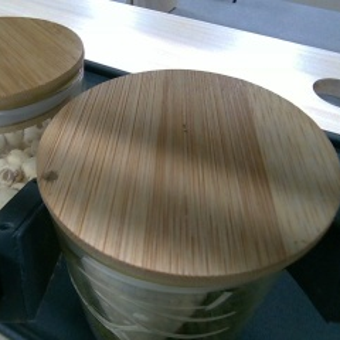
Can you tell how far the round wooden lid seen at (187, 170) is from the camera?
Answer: I'd say 58 millimeters.
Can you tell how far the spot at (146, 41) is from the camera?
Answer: I'd say 338 millimeters.
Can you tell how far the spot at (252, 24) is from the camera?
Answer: I'd say 2278 millimeters.
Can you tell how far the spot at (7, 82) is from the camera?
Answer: I'd say 93 millimeters.
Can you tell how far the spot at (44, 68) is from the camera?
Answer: I'd say 101 millimeters.
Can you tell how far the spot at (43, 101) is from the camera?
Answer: I'd say 96 millimeters.
